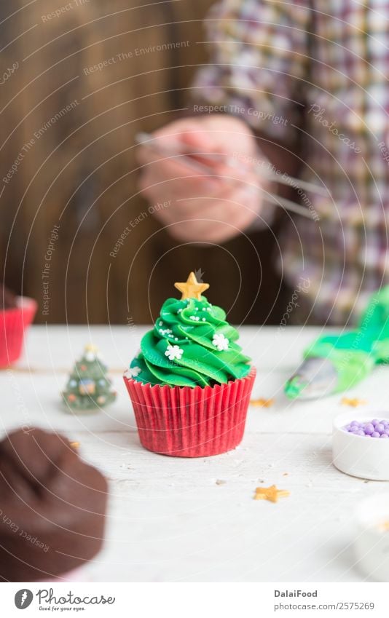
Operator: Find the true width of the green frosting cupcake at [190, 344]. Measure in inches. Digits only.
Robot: 2.4
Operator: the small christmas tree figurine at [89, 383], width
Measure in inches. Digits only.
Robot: 1.2
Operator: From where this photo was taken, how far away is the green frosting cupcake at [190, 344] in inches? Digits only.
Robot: 21.6
